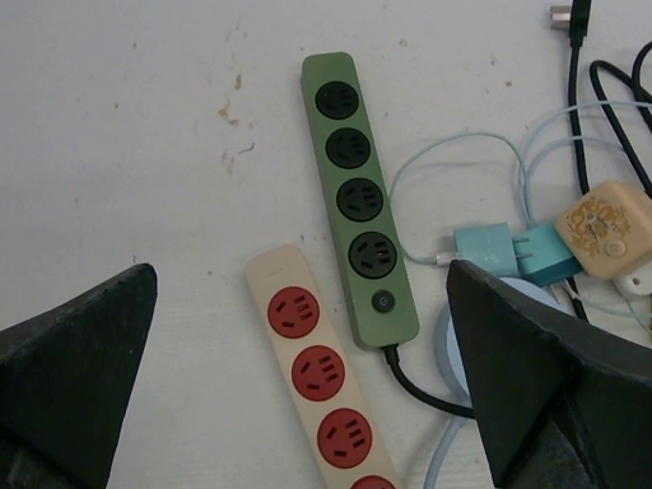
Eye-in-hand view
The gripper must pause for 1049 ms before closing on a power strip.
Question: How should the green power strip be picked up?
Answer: By its body, not its cord

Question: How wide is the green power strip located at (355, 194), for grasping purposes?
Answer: About 4.6 cm across.

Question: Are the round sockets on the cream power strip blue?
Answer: No, the round sockets on the cream strip are red.

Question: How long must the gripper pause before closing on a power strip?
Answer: It must pause for 1049 ms.

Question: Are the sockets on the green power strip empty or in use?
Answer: All the sockets on the green strip are empty.

